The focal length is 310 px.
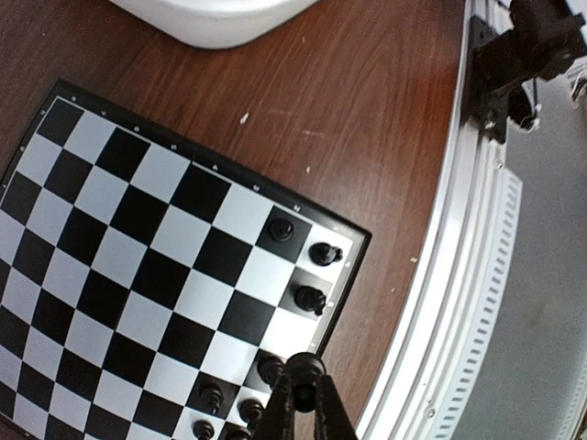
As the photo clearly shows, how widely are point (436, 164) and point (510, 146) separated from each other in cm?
13.4

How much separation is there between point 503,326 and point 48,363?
1.399 ft

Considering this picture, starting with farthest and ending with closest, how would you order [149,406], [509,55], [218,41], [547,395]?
[547,395] > [509,55] > [218,41] > [149,406]

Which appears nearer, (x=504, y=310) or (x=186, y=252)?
(x=186, y=252)

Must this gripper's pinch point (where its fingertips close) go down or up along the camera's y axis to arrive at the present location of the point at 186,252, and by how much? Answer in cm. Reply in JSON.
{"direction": "up", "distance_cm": 3.8}

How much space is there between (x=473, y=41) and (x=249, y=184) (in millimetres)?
344

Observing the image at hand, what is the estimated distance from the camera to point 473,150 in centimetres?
28.9

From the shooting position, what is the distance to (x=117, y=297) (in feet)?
0.577

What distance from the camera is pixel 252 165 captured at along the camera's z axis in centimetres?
22.4

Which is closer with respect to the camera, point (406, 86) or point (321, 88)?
point (321, 88)

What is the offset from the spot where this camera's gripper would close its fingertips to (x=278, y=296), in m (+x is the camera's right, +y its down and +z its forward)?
(-0.017, -0.007, 0.113)

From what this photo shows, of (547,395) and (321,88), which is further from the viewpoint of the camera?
(547,395)

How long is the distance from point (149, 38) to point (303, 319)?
0.260 metres

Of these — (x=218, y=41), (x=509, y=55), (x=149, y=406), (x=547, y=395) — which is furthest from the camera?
(x=547, y=395)

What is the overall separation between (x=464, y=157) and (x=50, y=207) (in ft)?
1.206

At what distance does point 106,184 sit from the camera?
7.04 inches

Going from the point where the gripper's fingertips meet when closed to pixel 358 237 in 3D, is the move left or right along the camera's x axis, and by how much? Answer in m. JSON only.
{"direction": "right", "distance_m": 0.041}

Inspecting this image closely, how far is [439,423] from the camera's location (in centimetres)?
25.2

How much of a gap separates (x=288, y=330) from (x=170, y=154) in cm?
14.6

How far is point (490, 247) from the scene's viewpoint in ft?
0.925

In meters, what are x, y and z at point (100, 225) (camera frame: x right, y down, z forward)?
(-0.134, -0.002, 0.176)

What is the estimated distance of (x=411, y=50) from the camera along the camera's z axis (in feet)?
0.915

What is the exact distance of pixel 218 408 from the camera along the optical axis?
0.182 metres

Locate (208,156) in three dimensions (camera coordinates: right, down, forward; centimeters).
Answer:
(-6.4, -5.0, 20.1)

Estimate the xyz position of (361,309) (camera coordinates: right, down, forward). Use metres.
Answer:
(0.048, 0.065, 0.240)

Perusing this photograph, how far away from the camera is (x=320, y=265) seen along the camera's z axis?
213 millimetres

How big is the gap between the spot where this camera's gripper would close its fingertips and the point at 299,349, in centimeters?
11.8
